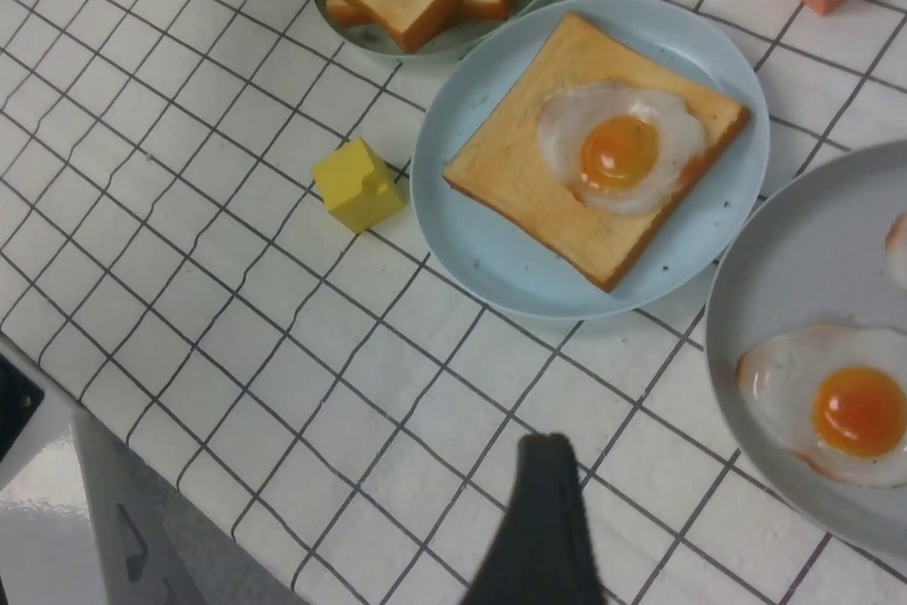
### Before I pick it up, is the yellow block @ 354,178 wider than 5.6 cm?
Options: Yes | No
No

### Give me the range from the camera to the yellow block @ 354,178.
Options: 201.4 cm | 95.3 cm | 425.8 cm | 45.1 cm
45.1 cm

